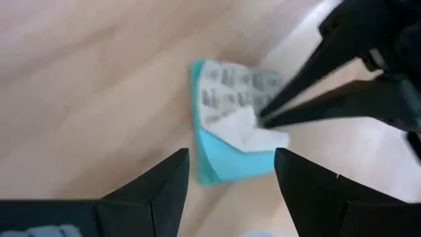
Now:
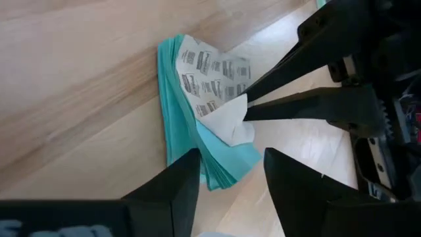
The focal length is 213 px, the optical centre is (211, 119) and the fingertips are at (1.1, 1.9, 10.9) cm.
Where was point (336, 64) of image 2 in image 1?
[366, 55]
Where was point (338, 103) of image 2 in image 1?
[366, 98]
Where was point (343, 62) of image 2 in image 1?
[370, 54]
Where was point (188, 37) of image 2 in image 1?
[209, 61]
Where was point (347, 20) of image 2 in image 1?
[359, 19]
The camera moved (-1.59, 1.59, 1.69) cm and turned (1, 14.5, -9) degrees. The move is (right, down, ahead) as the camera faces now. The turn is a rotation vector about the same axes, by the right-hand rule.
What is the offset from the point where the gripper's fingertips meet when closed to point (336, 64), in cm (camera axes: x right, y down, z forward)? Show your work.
Same point in image 1: (366, 55)
Lens distortion: small
Without the rotation = (366, 55) rotated by (-1, -14.5, 9) degrees = (301, 85)
Disparity in x = 301 - 336 = -35 px
Pixels from centre = 301 - 211 = 90 px
Depth = (focal length · move right - pixels from centre · move ahead) / disparity = (213 · (-1.59) - 90 · 1.69) / (-35) = (-338.67 - 152.1) / (-35) = -490.77 / (-35) = 14.0 cm
Right of the camera = (x - centre x) · depth / focal length = (336 - 211) · 14.0 / 213 = 8.2 cm
Down from the camera = (y - centre y) · depth / focal length = (64 - 119) · 14.0 / 213 = -3.6 cm
From the fingertips = (right, down, depth) - fingertips = (8.2, -3.6, 14.0) - (1.1, 1.9, 10.9) = (7.1, -5.5, 3.1) cm
If I closed now, would that point be between the fingertips? no
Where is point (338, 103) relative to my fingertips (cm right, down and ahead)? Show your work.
Same point in image 1: (366, 98)
Lens distortion: small
Without the rotation = (366, 98) rotated by (-1, -14.5, 9) degrees = (296, 122)
Disparity in x = 296 - 338 = -42 px
Pixels from centre = 296 - 211 = 85 px
Depth = (focal length · move right - pixels from centre · move ahead) / disparity = (213 · (-1.59) - 85 · 1.69) / (-42) = (-338.67 - 143.65) / (-42) = -482.32 / (-42) = 11.5 cm
Right of the camera = (x - centre x) · depth / focal length = (338 - 211) · 11.5 / 213 = 6.9 cm
Down from the camera = (y - centre y) · depth / focal length = (103 - 119) · 11.5 / 213 = -0.9 cm
From the fingertips = (right, down, depth) - fingertips = (6.9, -0.9, 11.5) - (1.1, 1.9, 10.9) = (5.8, -2.8, 0.6) cm
If I closed now, would that point be between the fingertips? no
